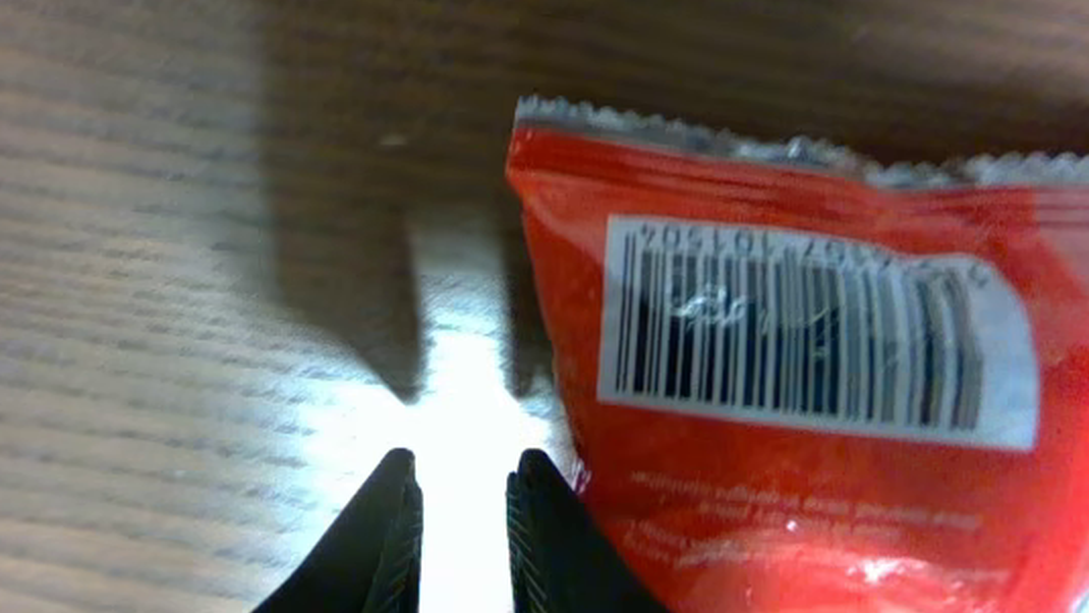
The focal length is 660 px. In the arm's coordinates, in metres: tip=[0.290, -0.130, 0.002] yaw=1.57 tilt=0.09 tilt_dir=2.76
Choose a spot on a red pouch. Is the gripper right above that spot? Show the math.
Red pouch: pixel (823, 310)
Where the gripper would land: (450, 427)
Gap right in the picture ≈ 0.045 m
Gap up in the picture ≈ 0.030 m
Picture right, in the arm's axes = (cos(yaw), sin(yaw)) = (cos(1.57), sin(1.57)) = (0.001, 1.000)
Picture up, in the arm's axes = (-sin(yaw), cos(yaw)) = (-1.000, 0.001)
Move = gap right × picture right + gap up × picture up = 0.045 × (0.001, 1.000) + 0.030 × (-1.000, 0.001) = (-0.030, 0.045) m
Target = tip + move = (0.290, -0.130) + (-0.030, 0.045) = (0.260, -0.085) m
Distance to move = √((-0.030)² + 0.045²) = 0.054 m
Lined up (within 0.02 m)? 0.054 ≥ 0.02, so no
